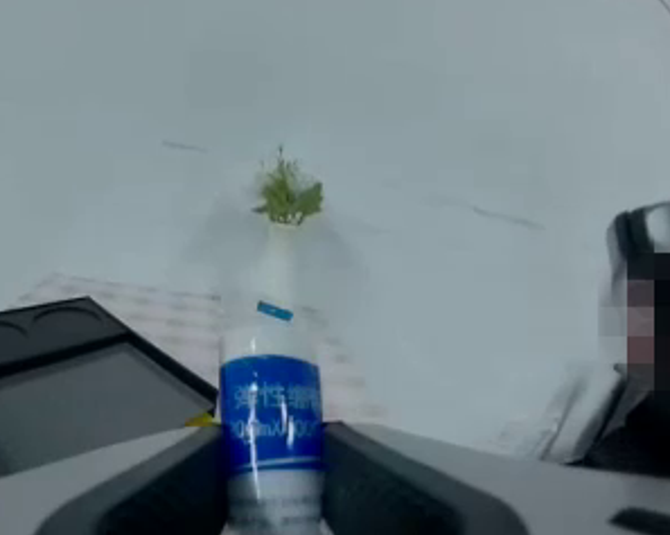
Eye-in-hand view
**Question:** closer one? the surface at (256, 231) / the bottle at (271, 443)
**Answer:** The bottle at (271, 443)

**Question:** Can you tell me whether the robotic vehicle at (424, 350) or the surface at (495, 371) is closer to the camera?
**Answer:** No robotic vehicle in view

